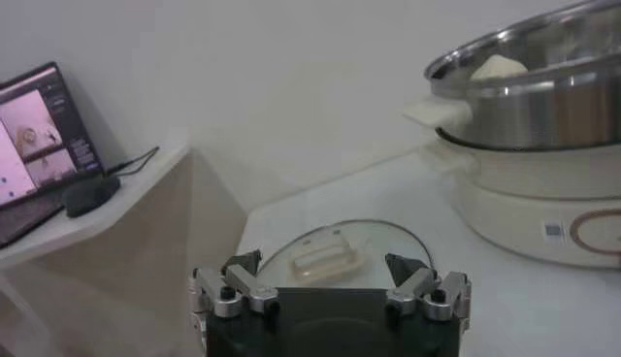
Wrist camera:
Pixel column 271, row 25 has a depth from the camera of 0.624 metres.
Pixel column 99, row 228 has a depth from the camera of 0.430 metres.
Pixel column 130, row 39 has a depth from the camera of 0.635 metres.
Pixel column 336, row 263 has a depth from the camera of 0.432 metres.
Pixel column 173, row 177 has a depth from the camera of 0.746 metres.
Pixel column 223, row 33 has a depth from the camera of 0.630 metres.
